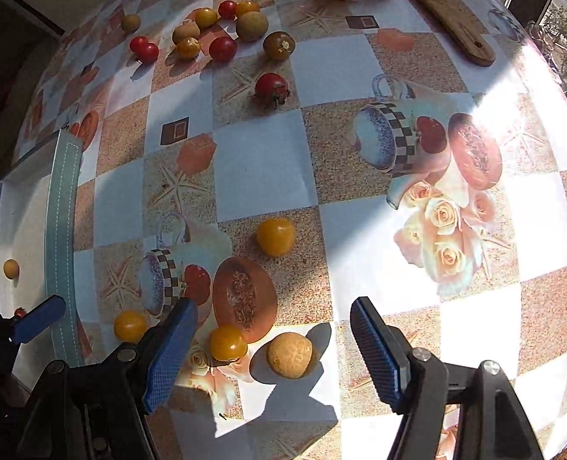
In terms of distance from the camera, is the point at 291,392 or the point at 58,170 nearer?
the point at 291,392

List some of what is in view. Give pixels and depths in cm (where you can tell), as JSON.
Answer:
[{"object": "yellow tomato", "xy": [228, 342], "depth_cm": 13.5}, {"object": "tan longan", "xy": [288, 355], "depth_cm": 12.1}, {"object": "wooden board", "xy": [452, 21]}]

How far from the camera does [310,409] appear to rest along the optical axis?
0.134 m

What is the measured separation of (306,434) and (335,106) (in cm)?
21.2

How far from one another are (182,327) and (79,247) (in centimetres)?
18.1

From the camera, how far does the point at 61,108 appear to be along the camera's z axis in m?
0.241

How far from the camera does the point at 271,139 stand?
0.161 metres

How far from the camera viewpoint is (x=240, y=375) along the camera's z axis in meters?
0.147

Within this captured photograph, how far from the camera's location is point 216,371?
15.0cm

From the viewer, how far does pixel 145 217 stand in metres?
0.176

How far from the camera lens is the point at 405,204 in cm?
13.9

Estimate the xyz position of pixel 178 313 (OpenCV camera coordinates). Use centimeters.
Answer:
(-4.1, 3.3, 9.5)

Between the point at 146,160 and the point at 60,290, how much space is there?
0.143m

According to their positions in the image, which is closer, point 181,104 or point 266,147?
point 266,147

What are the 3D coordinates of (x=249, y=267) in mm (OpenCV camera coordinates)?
(-20, 22, 154)

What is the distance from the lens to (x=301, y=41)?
0.550 ft

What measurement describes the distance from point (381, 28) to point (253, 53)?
0.106 meters
